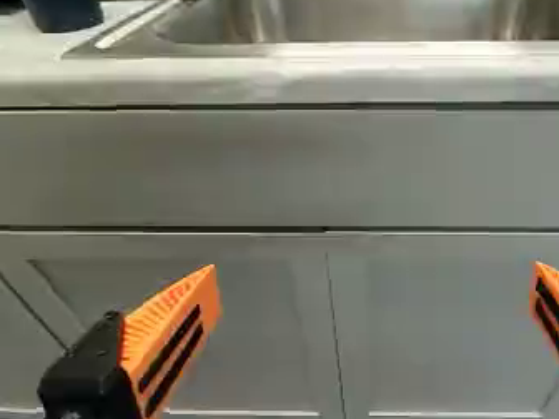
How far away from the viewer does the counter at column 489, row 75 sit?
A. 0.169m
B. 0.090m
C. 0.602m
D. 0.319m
D
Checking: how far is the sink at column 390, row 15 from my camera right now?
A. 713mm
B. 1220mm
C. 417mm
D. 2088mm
A
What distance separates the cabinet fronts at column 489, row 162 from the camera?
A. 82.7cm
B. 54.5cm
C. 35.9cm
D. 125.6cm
C
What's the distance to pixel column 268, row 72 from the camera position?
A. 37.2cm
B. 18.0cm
A
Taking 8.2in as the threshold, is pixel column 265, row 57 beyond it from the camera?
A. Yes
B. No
A
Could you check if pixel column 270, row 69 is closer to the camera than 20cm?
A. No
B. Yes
A
